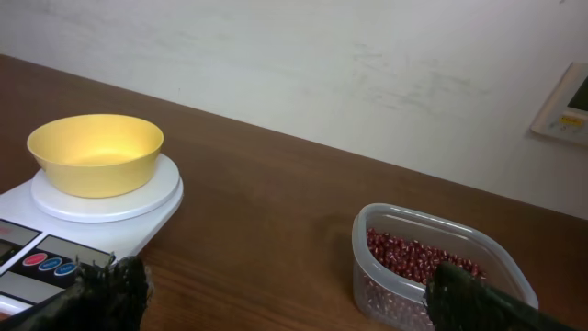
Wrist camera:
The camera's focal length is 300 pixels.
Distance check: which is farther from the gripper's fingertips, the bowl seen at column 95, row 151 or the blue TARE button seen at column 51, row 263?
bowl
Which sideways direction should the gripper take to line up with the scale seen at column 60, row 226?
left
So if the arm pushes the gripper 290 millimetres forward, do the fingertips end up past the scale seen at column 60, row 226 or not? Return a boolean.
True
